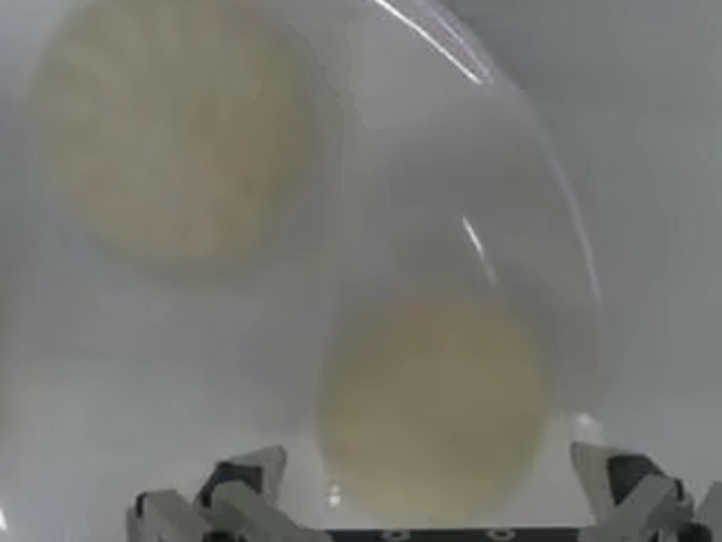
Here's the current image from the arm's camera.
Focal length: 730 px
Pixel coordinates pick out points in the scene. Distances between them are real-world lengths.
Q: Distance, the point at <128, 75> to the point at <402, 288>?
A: 110 millimeters
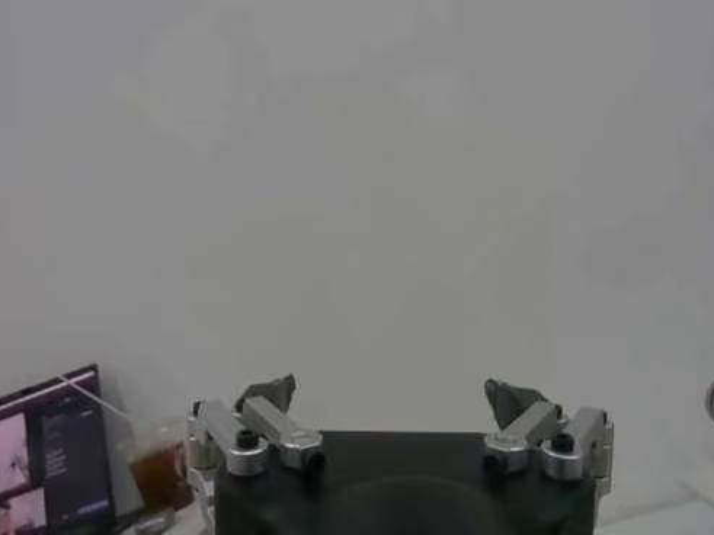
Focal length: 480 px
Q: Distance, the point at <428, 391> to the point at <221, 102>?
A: 551 millimeters
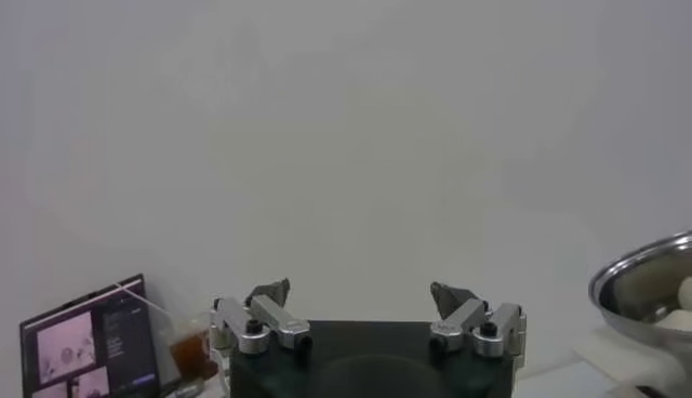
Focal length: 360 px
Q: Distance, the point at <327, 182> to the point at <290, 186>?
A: 80 millimeters
